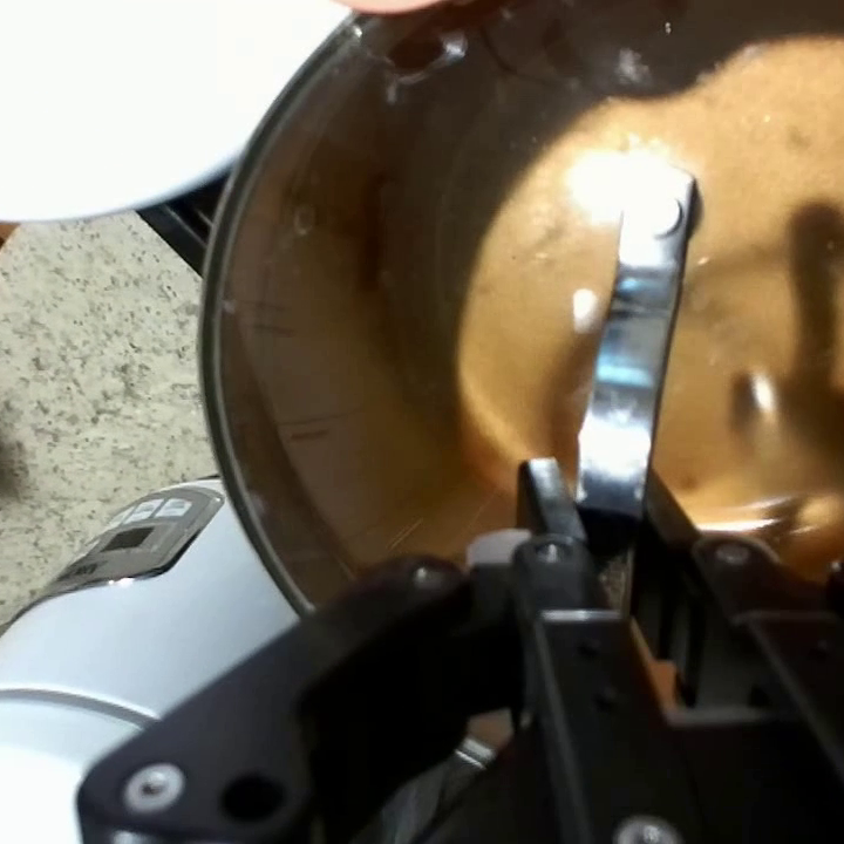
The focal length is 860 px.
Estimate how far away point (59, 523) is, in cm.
61.2
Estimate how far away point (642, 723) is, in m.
0.085
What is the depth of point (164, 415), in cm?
54.3
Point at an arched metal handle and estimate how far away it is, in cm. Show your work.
Location: (635, 341)
Edge pixels: (598, 343), (668, 354)
Size in pixels = √((668 − 598)² + (354 − 343)²) = 71 px
Physical size ≈ 1.2 cm
Distance from the camera = focal length × physical size / size in pixels = 860 × 1.2 / 71 = 14.5 cm
